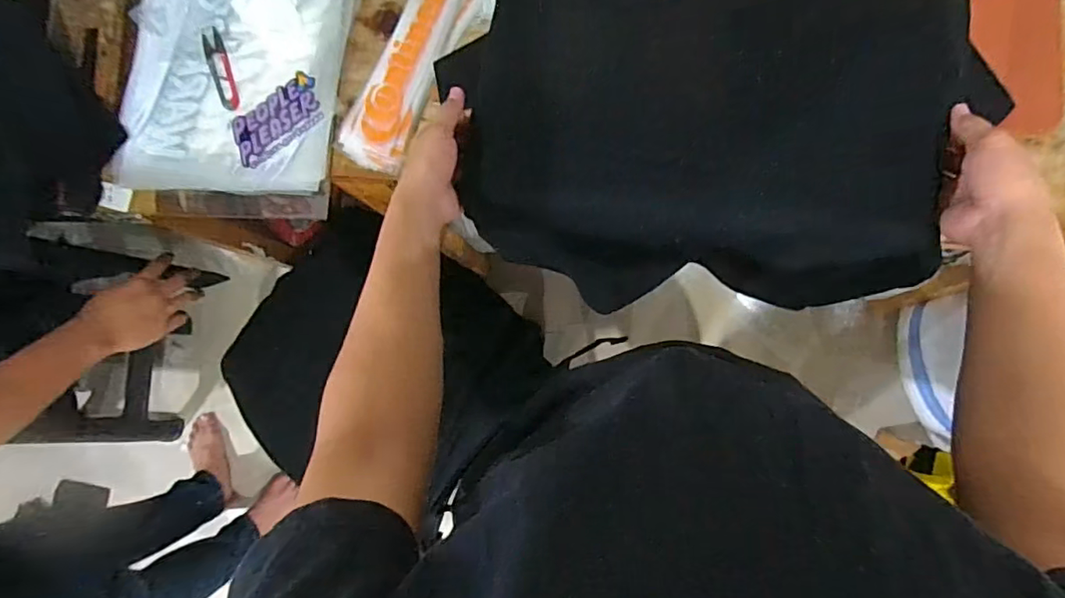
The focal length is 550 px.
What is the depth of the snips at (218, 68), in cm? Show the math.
Endpoints: (209, 27), (232, 111)
Real size: about 11.6 cm
Size in the image = sqrt((232 - 209)^2 + (111 - 27)^2) = 87 px
Distance = focal length * real size / size in the image = 550 * 11.6 / 87 = 73.3 cm
